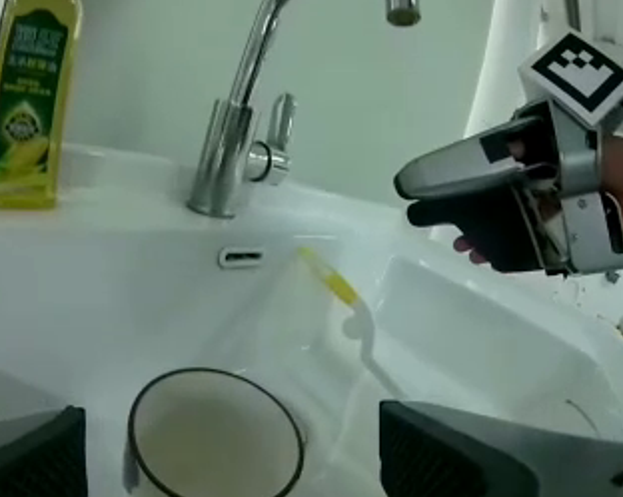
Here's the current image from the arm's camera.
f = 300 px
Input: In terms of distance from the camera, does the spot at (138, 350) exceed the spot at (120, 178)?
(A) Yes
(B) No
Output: B
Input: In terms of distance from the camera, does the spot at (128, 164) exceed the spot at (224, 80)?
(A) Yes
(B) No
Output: B
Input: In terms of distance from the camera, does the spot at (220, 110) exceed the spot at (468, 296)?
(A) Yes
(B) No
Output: B
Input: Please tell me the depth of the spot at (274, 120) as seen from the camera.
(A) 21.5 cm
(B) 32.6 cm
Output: B
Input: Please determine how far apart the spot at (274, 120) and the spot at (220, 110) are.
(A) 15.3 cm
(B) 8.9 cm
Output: B
